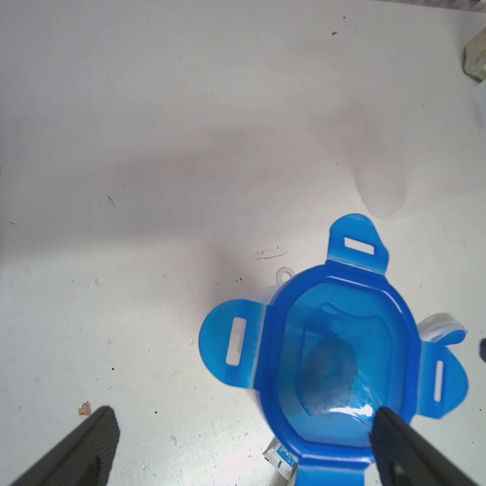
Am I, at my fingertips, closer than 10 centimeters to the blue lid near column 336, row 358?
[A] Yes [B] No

A

